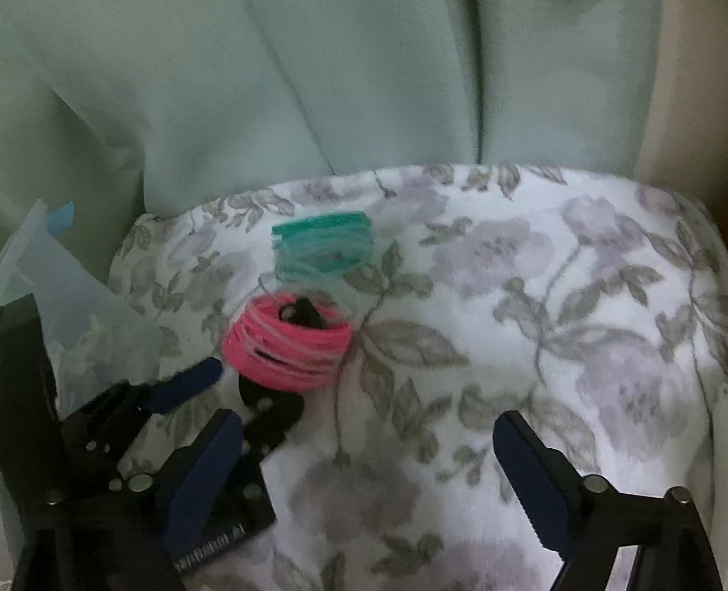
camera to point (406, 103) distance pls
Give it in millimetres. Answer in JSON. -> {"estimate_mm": 189}
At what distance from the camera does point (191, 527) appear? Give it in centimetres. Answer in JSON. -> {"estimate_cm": 6.5}
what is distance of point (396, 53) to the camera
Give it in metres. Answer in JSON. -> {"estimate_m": 0.155}
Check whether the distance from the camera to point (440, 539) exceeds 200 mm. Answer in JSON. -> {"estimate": false}
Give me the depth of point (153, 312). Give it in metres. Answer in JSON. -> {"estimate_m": 0.287}
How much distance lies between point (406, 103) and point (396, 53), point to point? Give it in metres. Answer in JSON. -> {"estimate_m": 0.038}
